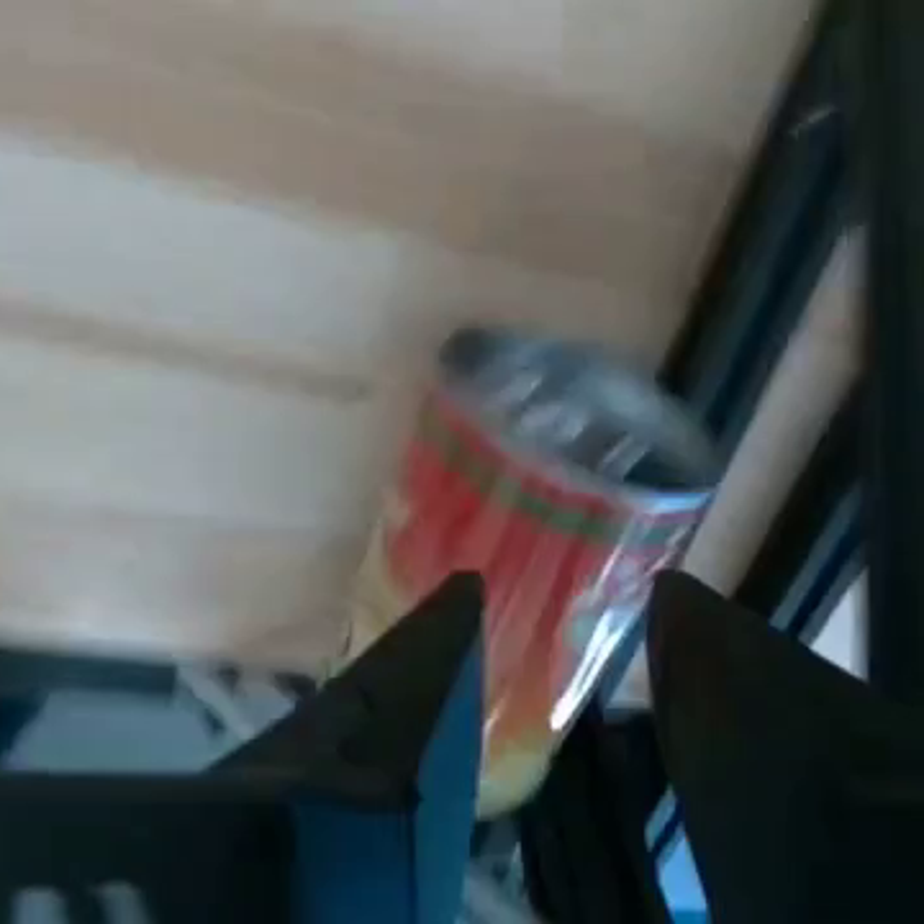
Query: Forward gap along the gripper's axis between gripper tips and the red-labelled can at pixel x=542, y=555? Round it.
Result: 6 cm more.
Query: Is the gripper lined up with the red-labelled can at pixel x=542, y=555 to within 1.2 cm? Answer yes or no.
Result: no
